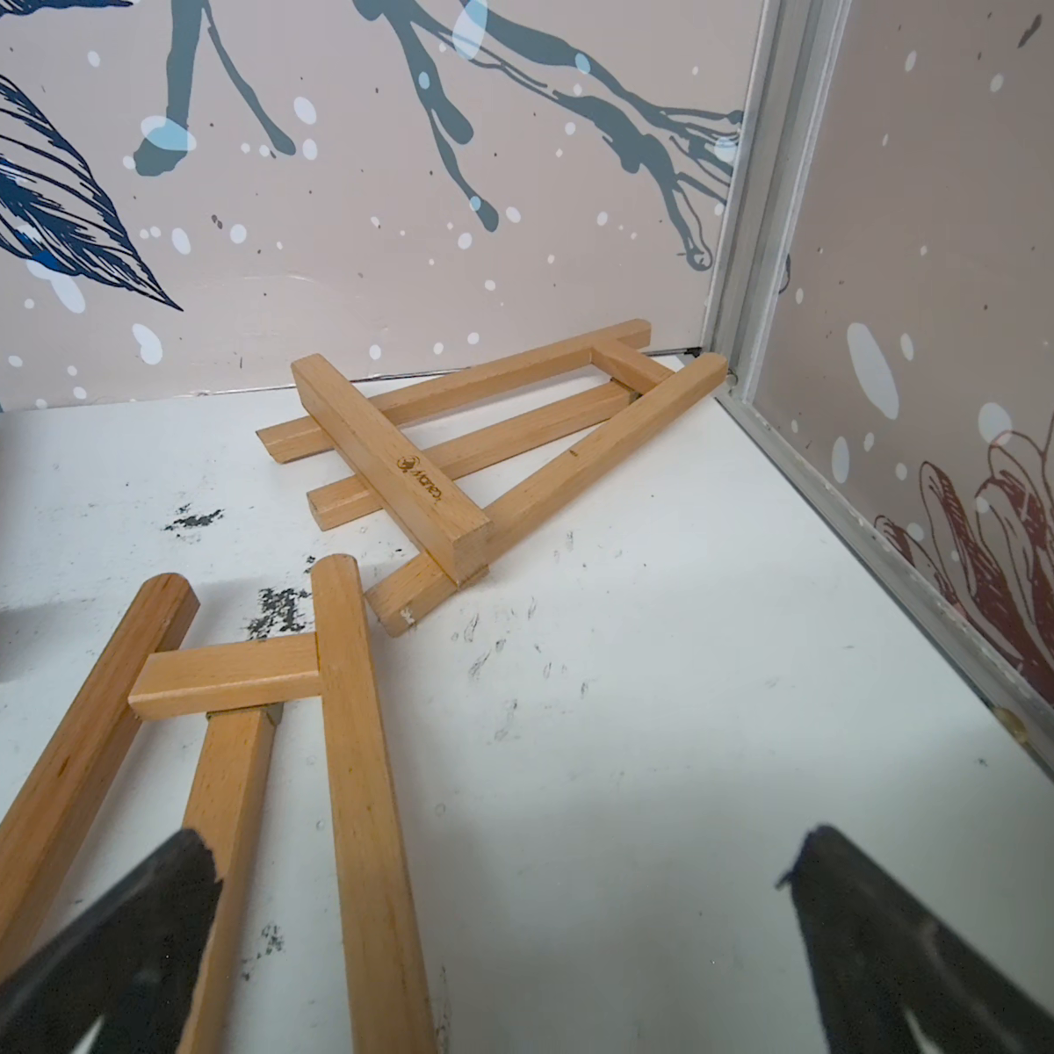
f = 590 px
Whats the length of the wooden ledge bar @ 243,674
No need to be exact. I make the wooden ledge bar @ 243,674 about 6 centimeters.
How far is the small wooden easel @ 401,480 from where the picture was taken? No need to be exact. Roughly 26 centimeters from the viewpoint.
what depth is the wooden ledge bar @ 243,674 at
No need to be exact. About 21 centimeters from the camera.
